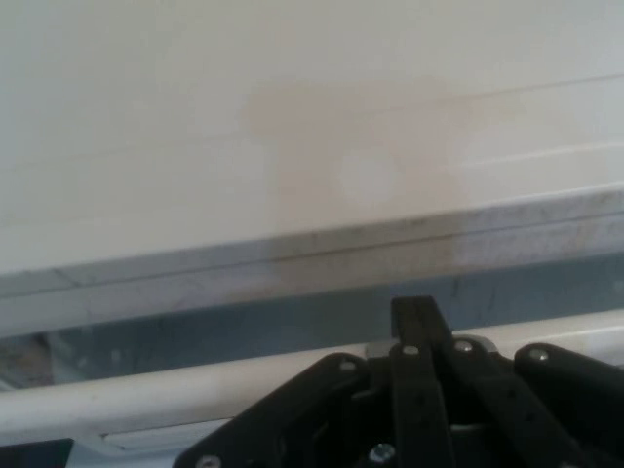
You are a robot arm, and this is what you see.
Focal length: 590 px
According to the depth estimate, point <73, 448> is forty-eight centimetres from the camera.
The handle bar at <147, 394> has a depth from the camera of twenty centimetres.
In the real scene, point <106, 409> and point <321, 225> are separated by ten centimetres, point to point.
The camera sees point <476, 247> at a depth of twenty-three centimetres.
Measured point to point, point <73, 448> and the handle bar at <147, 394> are thirty-three centimetres apart.
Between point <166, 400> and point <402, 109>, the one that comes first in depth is point <166, 400>.
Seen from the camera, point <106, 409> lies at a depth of twenty centimetres.
